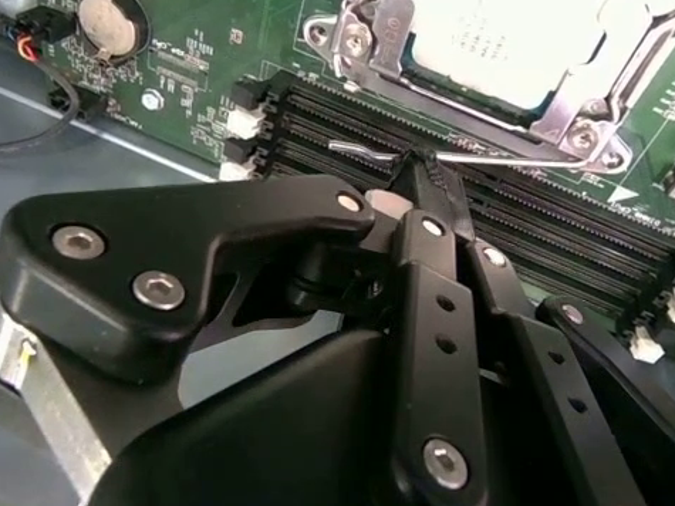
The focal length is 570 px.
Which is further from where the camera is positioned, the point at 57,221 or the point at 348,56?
the point at 348,56

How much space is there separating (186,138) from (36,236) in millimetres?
140

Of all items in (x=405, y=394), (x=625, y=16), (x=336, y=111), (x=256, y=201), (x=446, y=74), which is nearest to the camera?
(x=405, y=394)

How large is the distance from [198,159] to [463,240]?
118 millimetres

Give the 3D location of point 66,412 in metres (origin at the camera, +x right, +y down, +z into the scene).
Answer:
(-0.032, 0.019, 0.071)

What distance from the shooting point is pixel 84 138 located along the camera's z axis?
206 millimetres

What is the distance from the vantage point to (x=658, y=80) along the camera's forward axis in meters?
0.140

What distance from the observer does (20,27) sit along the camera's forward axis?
0.180m

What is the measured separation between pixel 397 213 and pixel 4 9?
0.603 ft

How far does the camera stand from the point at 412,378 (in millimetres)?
75

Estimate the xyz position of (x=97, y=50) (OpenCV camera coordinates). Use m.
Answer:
(-0.080, -0.067, 0.190)

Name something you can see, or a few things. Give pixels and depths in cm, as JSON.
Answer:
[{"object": "cpu", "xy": [526, 12], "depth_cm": 13.4}]

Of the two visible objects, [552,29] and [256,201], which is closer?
[256,201]

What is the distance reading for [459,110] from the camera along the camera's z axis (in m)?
0.159

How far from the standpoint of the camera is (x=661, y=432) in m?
0.093

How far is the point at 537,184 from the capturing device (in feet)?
0.561

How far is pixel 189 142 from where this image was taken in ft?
0.682

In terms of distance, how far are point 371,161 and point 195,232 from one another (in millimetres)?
104
